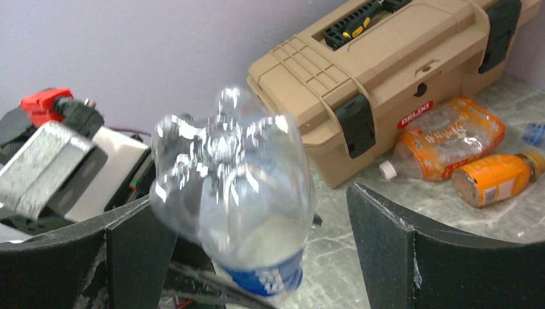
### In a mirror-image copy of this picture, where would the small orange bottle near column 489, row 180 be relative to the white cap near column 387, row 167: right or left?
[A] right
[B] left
B

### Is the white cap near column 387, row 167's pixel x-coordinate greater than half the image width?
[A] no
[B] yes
B

